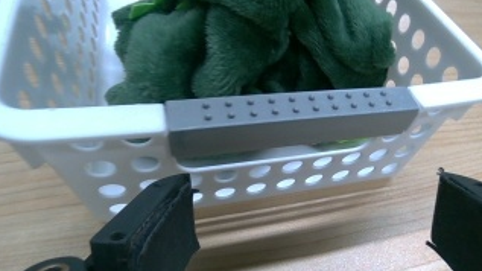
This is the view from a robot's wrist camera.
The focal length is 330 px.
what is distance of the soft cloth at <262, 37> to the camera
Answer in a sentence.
Along the camera's viewing axis, the soft cloth at <262, 37> is 13.0 cm out.
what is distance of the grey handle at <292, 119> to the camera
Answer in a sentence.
Along the camera's viewing axis, the grey handle at <292, 119> is 9.6 cm out.
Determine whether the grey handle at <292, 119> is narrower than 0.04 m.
Yep.
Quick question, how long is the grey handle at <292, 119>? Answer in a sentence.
Along its longest axis, the grey handle at <292, 119> measures 7.8 cm.
